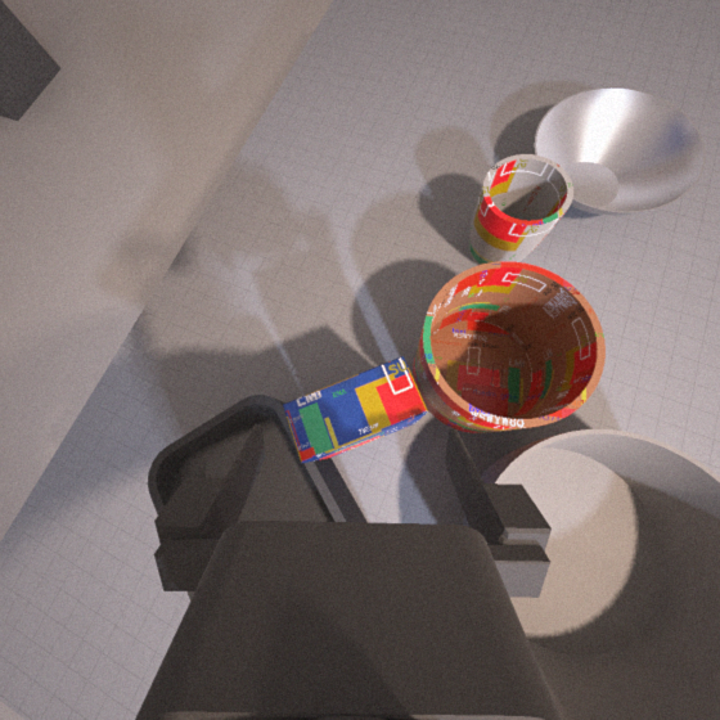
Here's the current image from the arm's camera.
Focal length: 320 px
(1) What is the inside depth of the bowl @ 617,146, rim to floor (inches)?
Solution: 1.7
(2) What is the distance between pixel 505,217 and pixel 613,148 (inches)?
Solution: 7.8
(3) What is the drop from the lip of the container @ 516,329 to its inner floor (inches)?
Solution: 3.6
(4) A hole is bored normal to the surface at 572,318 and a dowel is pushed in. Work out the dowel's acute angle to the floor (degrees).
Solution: 0
